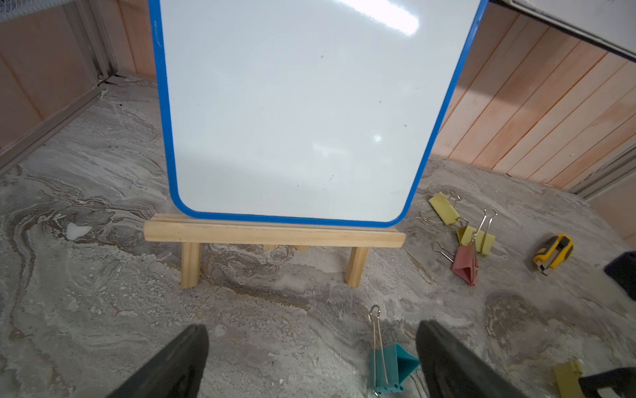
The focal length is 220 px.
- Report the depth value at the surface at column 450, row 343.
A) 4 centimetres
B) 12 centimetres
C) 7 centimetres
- C) 7 centimetres
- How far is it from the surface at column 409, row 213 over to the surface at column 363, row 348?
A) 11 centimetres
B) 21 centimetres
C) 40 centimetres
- B) 21 centimetres
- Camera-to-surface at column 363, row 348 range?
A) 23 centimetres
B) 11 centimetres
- A) 23 centimetres
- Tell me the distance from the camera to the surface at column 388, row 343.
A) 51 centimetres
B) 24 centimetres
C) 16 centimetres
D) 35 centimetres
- B) 24 centimetres
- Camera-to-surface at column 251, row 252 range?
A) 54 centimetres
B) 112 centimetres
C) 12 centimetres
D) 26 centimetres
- D) 26 centimetres
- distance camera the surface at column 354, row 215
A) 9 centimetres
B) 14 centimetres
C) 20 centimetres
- C) 20 centimetres
